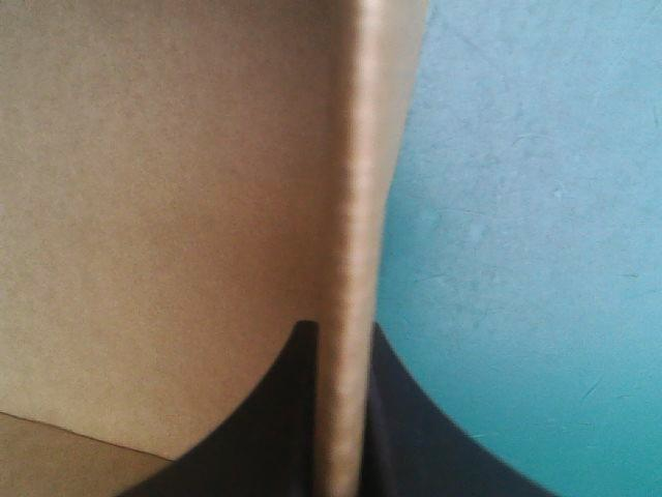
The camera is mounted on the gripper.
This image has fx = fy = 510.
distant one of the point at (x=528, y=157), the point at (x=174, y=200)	the point at (x=528, y=157)
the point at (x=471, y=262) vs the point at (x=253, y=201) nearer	the point at (x=253, y=201)
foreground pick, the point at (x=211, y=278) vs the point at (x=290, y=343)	the point at (x=290, y=343)
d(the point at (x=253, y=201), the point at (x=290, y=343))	6.5cm
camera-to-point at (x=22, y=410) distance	18.9cm
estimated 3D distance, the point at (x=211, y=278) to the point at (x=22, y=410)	9.2cm
